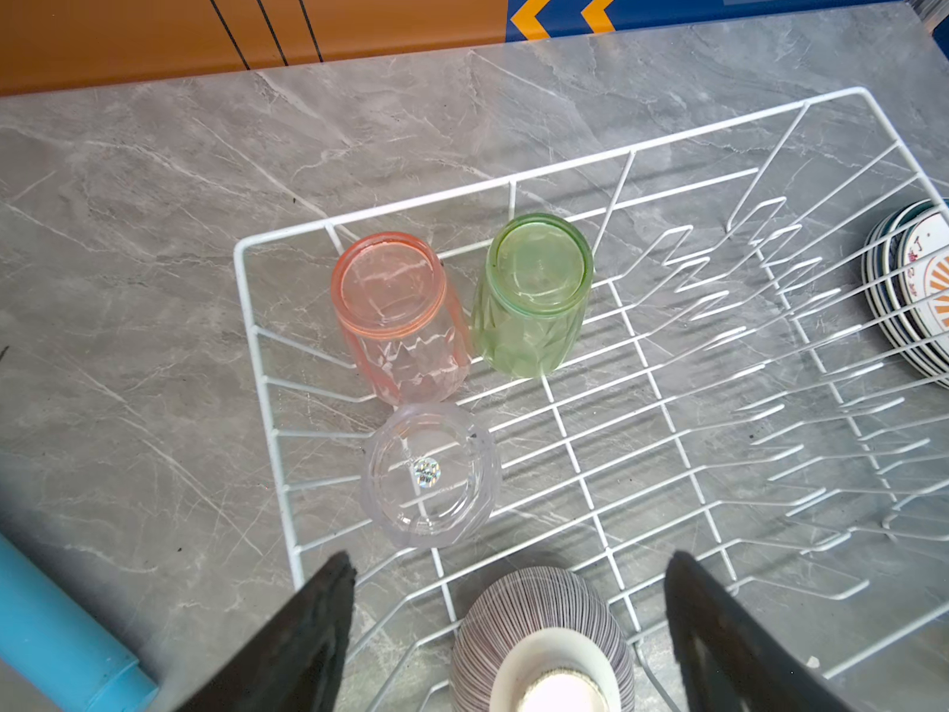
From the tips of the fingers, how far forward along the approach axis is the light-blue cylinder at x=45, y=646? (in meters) 0.074 m
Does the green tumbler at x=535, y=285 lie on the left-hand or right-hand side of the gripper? right
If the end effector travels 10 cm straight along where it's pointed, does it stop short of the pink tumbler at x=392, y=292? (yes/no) yes
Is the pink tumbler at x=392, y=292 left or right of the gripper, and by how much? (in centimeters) left 6.2 cm
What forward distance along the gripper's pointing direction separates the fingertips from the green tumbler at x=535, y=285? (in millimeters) 157 mm
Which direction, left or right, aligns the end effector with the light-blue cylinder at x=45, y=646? left
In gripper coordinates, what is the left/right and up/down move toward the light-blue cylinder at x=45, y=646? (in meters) left 0.263 m and down 0.156 m
